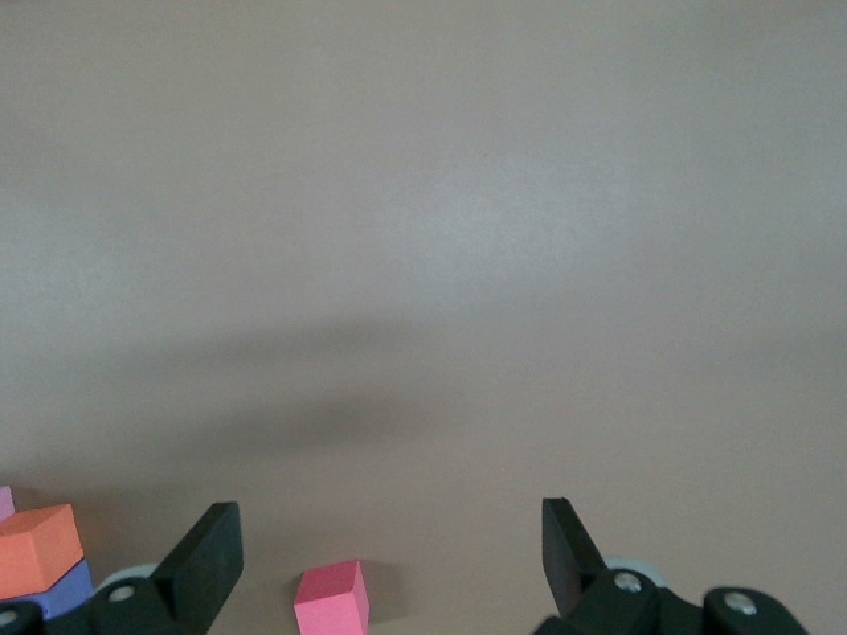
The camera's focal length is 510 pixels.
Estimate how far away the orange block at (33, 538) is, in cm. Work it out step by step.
Actual size ≈ 8.3 cm
Opposite edges: (28, 510), (44, 591)
Size in the image = √((44 − 28)² + (591 − 510)²) = 83 px
Depth = focal length × actual size / size in the image = 510 × 8.3 / 83 = 51.0 cm
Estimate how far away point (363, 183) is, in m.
0.521
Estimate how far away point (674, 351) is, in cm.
54.5
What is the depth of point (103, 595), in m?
0.101
